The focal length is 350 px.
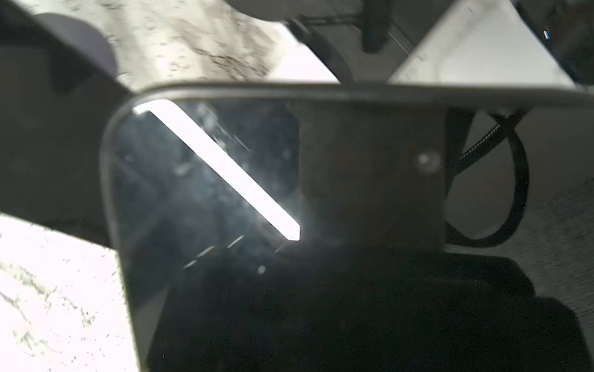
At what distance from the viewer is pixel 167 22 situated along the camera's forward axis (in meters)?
0.263

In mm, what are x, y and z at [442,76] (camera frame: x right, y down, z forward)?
(105, -74, 243)

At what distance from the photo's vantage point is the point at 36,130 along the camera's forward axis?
0.148 metres

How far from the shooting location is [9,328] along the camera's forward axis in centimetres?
28.6

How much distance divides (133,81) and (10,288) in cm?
17.0

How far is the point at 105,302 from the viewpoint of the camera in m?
0.277

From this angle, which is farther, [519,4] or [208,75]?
[208,75]

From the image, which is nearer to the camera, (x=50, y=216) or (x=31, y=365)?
(x=50, y=216)

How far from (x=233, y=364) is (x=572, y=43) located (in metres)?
0.224

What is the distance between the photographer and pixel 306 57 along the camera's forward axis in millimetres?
247

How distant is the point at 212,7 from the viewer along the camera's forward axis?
0.259 meters

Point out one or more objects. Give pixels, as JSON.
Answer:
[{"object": "phone", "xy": [380, 309]}]

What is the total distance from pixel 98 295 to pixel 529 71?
0.347 meters

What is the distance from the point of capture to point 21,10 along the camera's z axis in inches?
4.96

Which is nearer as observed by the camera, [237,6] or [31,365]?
[237,6]

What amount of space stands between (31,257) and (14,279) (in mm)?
20

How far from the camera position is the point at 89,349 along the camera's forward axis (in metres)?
0.280

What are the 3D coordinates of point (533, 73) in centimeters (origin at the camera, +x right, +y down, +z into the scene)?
(16.9, -7.5, 23.3)
